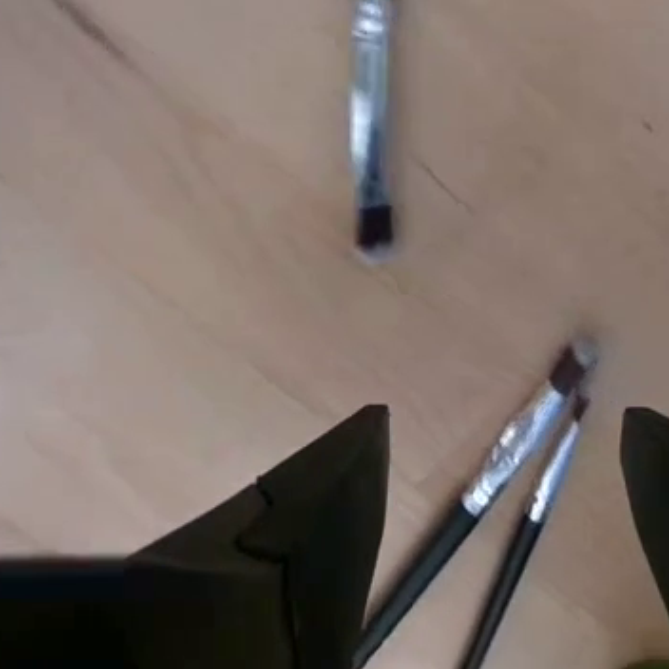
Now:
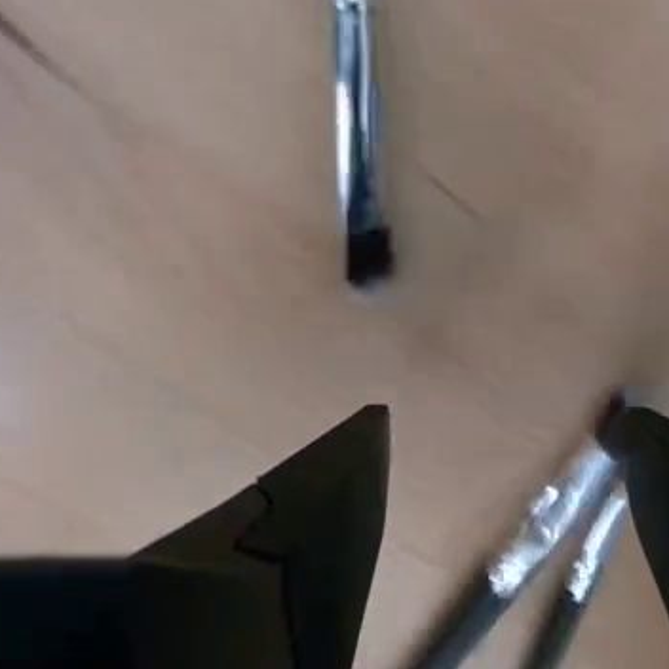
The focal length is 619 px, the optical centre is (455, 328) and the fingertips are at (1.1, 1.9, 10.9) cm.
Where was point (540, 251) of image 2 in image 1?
[510, 226]
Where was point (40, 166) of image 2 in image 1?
[120, 148]
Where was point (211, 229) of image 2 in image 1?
[250, 201]
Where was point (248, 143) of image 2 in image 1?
[283, 134]
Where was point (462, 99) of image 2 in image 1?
[453, 107]
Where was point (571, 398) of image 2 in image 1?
[532, 346]
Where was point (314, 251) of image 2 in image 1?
[331, 222]
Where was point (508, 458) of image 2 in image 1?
[480, 396]
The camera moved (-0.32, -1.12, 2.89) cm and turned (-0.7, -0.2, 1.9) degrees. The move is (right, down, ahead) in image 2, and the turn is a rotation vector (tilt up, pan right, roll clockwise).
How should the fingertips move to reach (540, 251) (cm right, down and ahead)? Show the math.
In image 1: (510, 226)
Lens distortion: small
With the camera's turn undone = (510, 226) rotated by (0.7, 0.2, -1.9) degrees = (509, 216)
Shift in y = 216 - 251 = -35 px
Pixels from centre = 216 - 328 = -112 px
Depth = (focal length * move down - pixels from centre * move ahead) / shift = (619 * (-1.12) - (-112) * 2.89) / (-35) = (-693.28 - (-323.68)) / (-35) = -369.6 / (-35) = 10.6 cm
Right of the camera = (x - centre x) * depth / focal length = (540 - 455) * 10.6 / 619 = 1.5 cm
Down from the camera = (y - centre y) * depth / focal length = (251 - 328) * 10.6 / 619 = -1.3 cm
Offset = (right, down, depth) - fingertips = (1.5, -1.3, 10.6) - (1.1, 1.9, 10.9) = (0.4, -3.2, -0.3) cm
If I closed now, would that point be between the fingertips? no
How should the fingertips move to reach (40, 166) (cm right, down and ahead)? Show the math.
In image 1: (120, 148)
Lens distortion: small
With the camera's turn undone = (120, 148) rotated by (0.7, 0.2, -1.9) degrees = (116, 151)
Shift in x = 116 - 40 = 76 px
Pixels from centre = 116 - 455 = -339 px
Depth = (focal length * move right - pixels from centre * move ahead) / shift = (619 * (-0.32) - (-339) * 2.89) / 76 = (-198.08 - (-979.71)) / 76 = 781.63 / 76 = 10.3 cm
Right of the camera = (x - centre x) * depth / focal length = (40 - 455) * 10.3 / 619 = -6.9 cm
Down from the camera = (y - centre y) * depth / focal length = (166 - 328) * 10.3 / 619 = -2.7 cm
Offset = (right, down, depth) - fingertips = (-6.9, -2.7, 10.3) - (1.1, 1.9, 10.9) = (-8.0, -4.6, -0.6) cm
If I closed now, would that point be between the fingertips? no
